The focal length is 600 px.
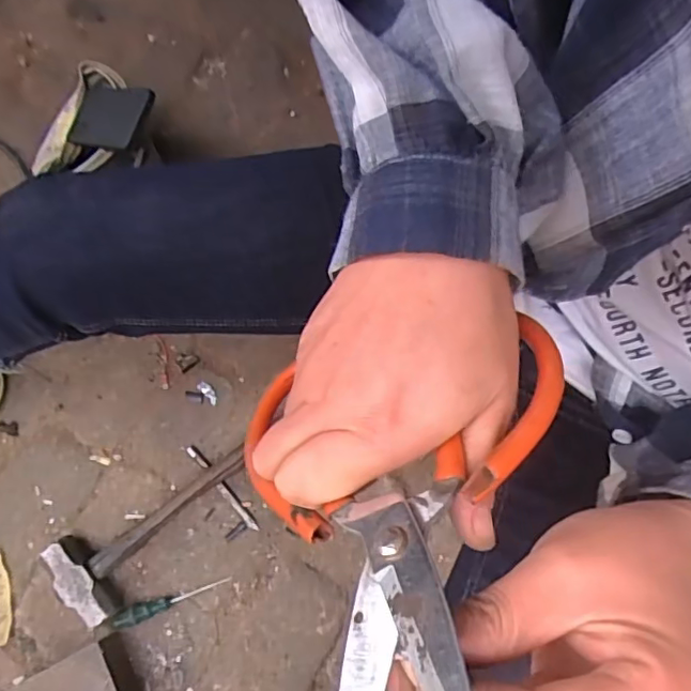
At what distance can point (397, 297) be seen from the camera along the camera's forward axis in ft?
0.75

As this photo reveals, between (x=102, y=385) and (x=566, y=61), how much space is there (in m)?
0.66

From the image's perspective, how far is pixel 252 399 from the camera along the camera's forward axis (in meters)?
0.75

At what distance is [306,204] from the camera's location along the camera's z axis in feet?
1.40

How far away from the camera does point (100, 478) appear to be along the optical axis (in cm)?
72.0

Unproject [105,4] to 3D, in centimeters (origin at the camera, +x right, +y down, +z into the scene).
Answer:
(-32.3, -45.8, 80.6)

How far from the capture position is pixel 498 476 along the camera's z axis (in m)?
0.21

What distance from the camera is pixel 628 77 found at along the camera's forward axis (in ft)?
0.72

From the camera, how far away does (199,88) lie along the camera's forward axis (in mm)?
815

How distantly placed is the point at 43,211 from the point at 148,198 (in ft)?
0.23

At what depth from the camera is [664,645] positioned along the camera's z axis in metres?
0.17

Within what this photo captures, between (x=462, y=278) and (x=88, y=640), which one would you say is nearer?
(x=462, y=278)

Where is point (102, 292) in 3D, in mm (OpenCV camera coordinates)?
(-175, -38, 430)

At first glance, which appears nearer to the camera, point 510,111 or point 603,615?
point 603,615

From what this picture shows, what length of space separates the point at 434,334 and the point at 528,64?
11.4cm

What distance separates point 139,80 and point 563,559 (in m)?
0.83

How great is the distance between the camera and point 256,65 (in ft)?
2.69

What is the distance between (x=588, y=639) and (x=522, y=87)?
203 millimetres

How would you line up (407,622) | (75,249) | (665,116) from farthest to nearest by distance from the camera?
1. (75,249)
2. (665,116)
3. (407,622)

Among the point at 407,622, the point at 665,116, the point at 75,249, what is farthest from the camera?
the point at 75,249

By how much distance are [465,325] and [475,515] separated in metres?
0.07

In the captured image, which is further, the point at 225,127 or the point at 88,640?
the point at 225,127

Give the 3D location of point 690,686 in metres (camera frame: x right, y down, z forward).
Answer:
(0.096, 0.095, 0.167)
